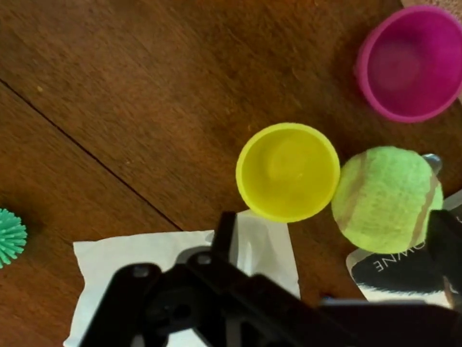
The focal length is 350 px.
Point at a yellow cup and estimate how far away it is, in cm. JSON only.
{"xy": [288, 172], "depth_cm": 23.2}
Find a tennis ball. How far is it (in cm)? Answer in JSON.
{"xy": [387, 200], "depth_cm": 18.5}
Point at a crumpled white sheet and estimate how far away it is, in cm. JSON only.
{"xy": [123, 255], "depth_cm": 24.7}
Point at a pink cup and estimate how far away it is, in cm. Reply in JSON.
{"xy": [414, 63], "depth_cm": 21.5}
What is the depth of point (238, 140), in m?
0.227
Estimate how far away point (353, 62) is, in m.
0.216
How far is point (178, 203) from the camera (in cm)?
23.9
